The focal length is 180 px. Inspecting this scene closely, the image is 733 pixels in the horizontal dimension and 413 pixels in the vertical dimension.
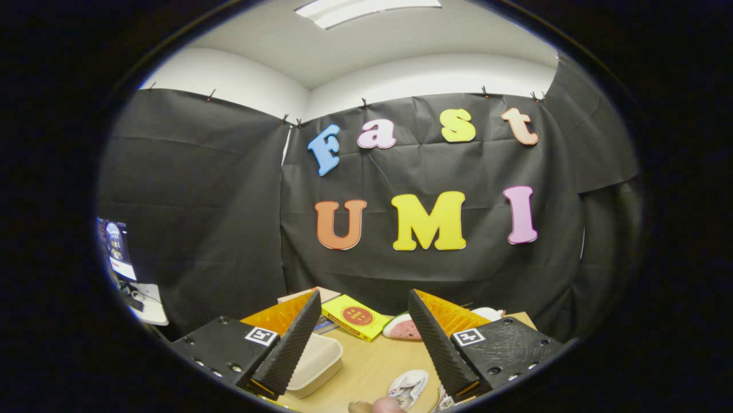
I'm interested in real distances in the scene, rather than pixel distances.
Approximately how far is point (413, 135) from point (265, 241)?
1170mm

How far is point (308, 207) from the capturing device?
1143 mm

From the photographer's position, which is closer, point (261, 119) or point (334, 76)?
point (261, 119)

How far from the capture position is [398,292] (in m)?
0.831

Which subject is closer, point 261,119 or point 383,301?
point 383,301

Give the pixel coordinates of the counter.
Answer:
(371, 361)

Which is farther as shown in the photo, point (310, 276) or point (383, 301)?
point (310, 276)

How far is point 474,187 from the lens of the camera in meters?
0.776

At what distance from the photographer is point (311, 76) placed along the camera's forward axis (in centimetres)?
149.6

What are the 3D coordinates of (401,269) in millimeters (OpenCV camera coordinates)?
(147, 338, 856)

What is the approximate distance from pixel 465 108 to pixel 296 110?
157.5cm

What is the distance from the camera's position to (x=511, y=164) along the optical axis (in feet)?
2.270

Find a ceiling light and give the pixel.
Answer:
(366,8)

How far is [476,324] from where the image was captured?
78mm

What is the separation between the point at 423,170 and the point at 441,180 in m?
0.110

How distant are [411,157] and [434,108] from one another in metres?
0.411

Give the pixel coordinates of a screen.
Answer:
[117, 246]

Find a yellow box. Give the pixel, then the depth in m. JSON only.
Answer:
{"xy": [355, 316], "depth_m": 0.617}

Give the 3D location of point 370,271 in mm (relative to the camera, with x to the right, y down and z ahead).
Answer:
(-8, 373, 915)

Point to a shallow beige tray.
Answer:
(318, 361)

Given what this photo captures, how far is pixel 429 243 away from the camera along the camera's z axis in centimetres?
83.3

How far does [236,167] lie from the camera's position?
3.002 feet
